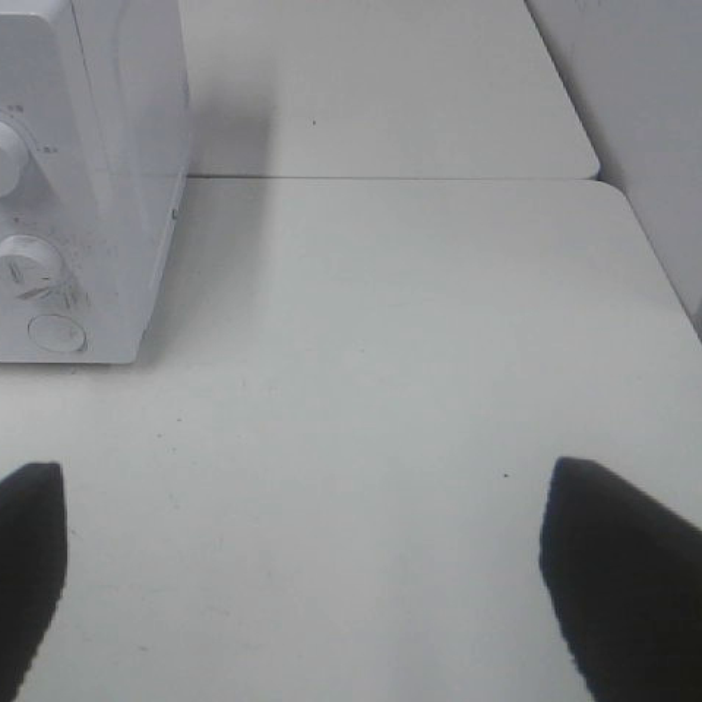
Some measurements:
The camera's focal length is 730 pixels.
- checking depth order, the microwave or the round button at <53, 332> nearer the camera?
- The microwave.
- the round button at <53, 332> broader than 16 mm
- Yes.
